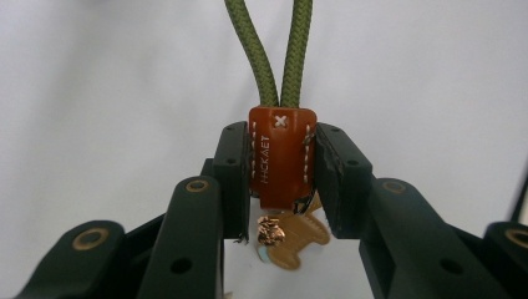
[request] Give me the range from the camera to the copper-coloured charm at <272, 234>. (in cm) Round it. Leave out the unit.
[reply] 16
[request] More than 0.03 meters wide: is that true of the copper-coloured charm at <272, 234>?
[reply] No.
